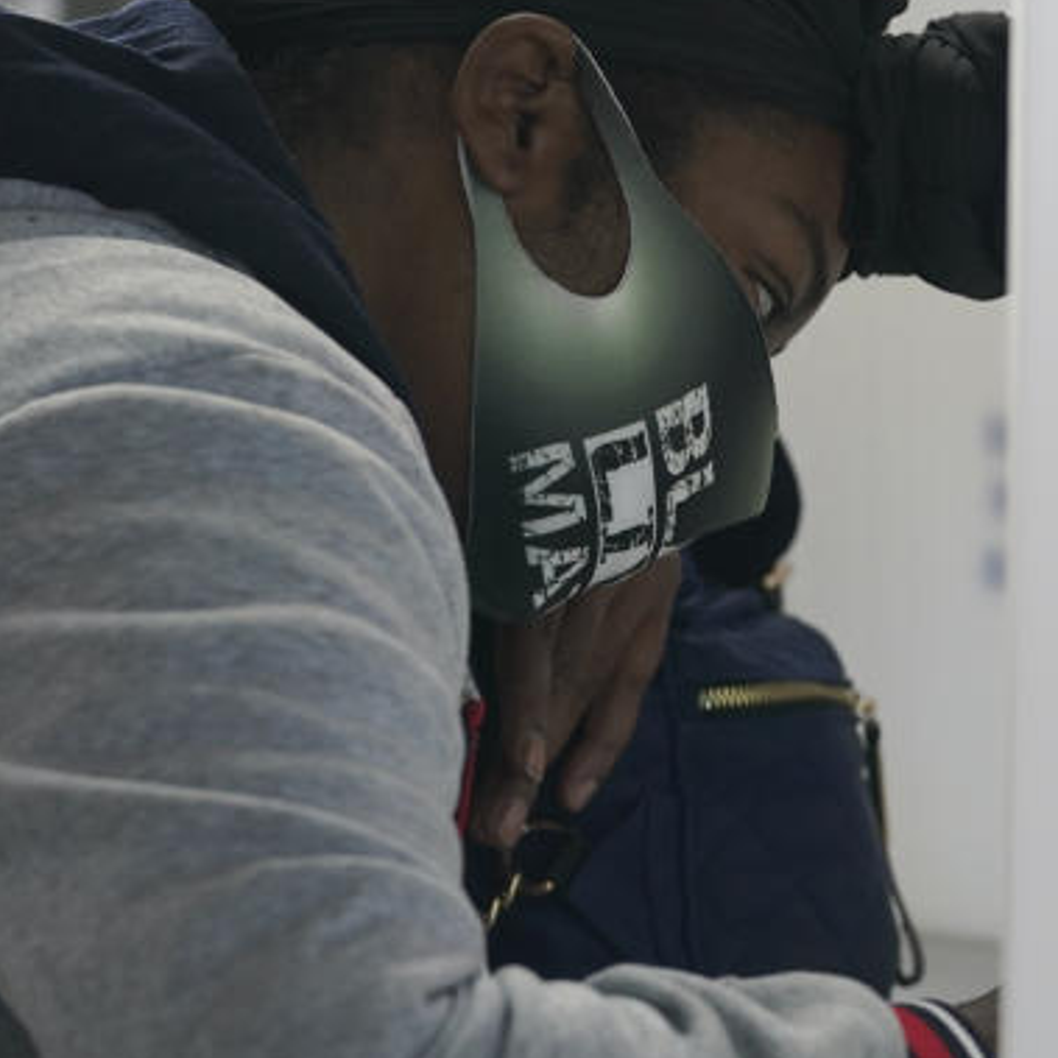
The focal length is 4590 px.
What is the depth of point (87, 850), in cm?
116.5
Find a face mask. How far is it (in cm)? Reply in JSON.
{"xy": [607, 395], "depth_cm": 155.1}
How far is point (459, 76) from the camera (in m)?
1.507
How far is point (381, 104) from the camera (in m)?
1.520
